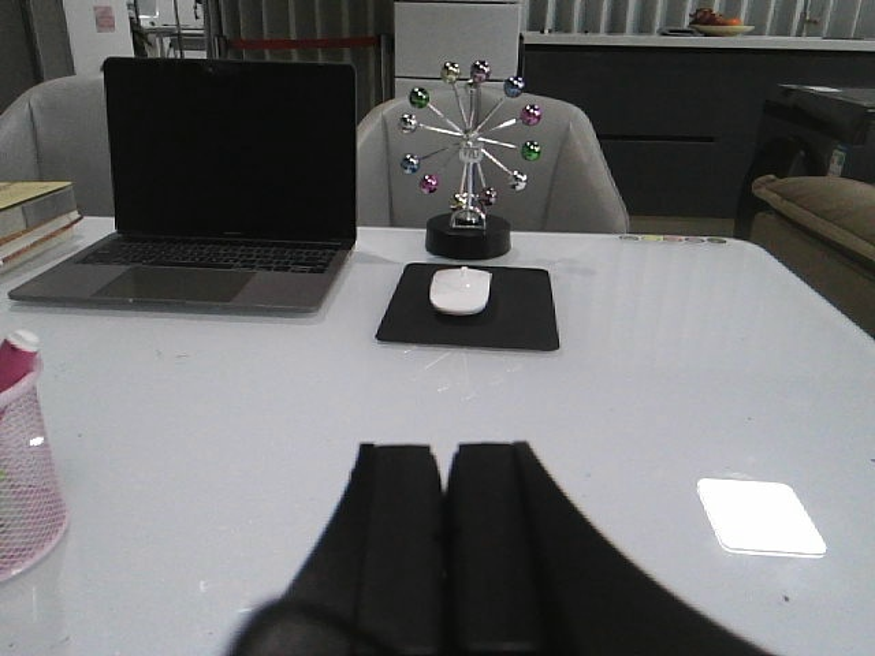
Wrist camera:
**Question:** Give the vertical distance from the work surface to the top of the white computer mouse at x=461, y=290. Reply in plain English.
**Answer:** The top of the white computer mouse at x=461, y=290 is 1.0 inches above the work surface.

